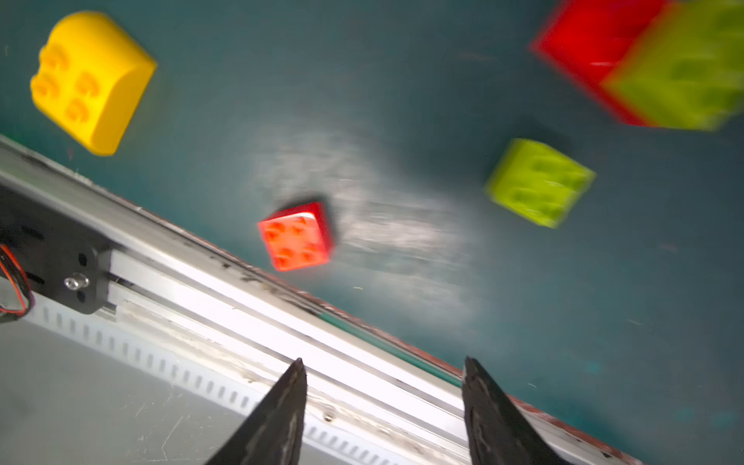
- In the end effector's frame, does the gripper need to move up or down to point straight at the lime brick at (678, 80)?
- Move up.
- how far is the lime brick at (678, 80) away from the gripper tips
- About 14.8 cm from the lime brick at (678, 80).
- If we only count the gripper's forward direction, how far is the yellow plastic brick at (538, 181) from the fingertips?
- 6.8 cm in the pointing direction.
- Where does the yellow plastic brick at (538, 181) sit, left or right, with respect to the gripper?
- Right for the yellow plastic brick at (538, 181).
